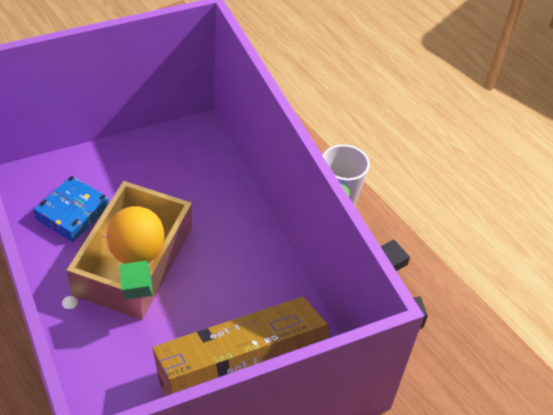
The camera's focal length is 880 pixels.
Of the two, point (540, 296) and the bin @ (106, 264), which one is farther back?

point (540, 296)

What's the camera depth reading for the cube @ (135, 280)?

1.12 meters

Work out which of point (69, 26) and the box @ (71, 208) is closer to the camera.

the box @ (71, 208)

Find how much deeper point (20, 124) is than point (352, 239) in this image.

0.25 meters

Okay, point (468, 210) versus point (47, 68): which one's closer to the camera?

point (47, 68)

